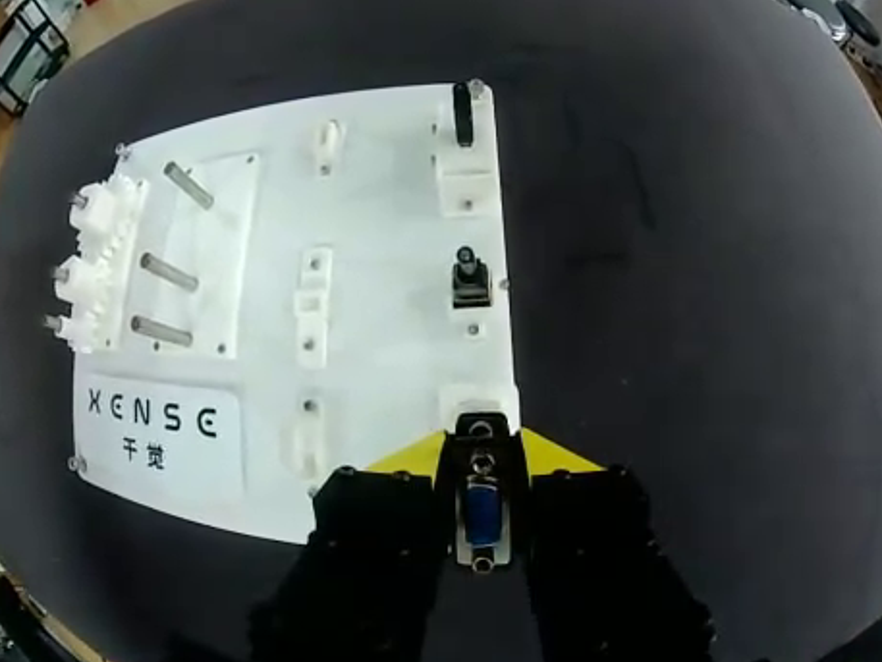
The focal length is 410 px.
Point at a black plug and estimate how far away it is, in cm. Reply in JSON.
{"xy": [468, 278], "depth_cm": 16.6}
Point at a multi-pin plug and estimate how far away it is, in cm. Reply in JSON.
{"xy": [479, 518], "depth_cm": 8.7}
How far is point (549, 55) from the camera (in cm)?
25.0
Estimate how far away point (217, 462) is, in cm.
15.7
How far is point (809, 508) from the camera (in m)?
0.172
